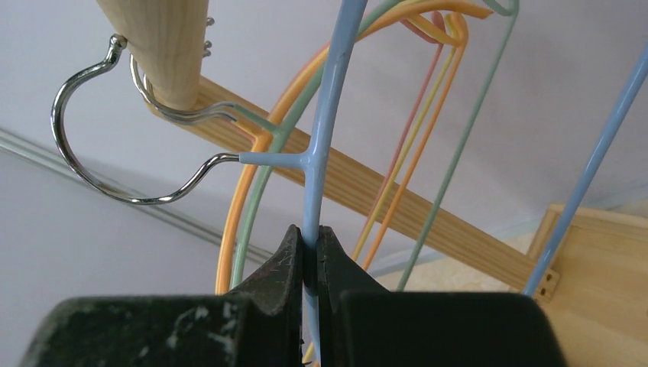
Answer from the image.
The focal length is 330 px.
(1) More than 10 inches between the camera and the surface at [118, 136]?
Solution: Yep.
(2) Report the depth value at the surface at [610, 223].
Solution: About 42.9 centimeters from the camera.
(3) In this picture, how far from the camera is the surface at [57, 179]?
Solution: Close to 73.0 centimeters.
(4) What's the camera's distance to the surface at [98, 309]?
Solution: It's roughly 3.3 centimeters from the lens.
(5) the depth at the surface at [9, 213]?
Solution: The surface at [9, 213] sits about 66.1 centimeters away.
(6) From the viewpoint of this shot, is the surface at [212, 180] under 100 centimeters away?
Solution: Yep.
